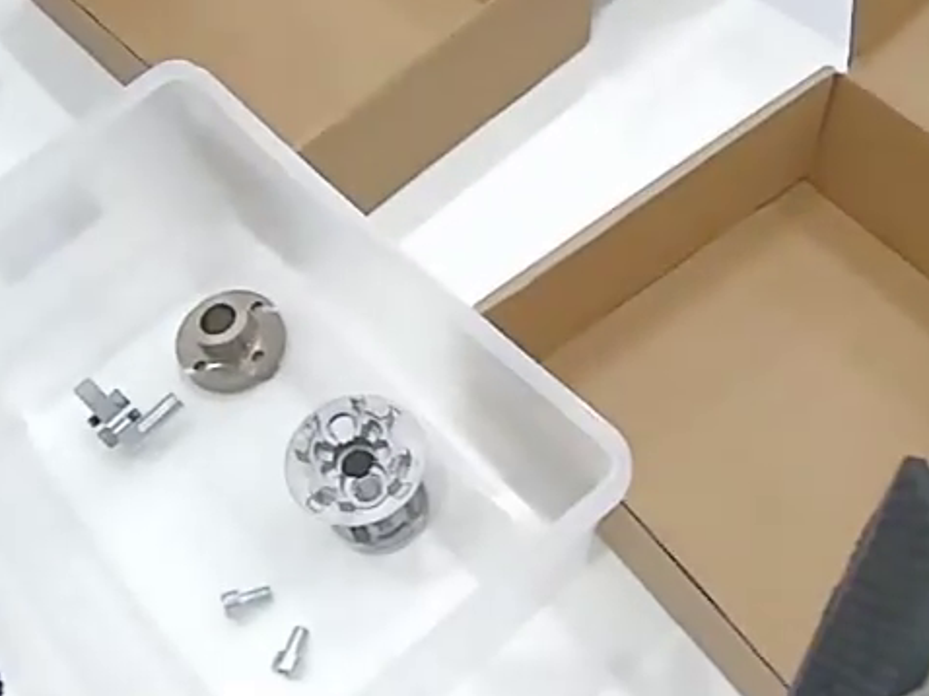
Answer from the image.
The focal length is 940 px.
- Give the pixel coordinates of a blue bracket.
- I'd need a view that shows the blue bracket, and this one doesn't.
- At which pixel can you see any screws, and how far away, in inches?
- <292, 654>, 15.7 in
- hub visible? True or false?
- True
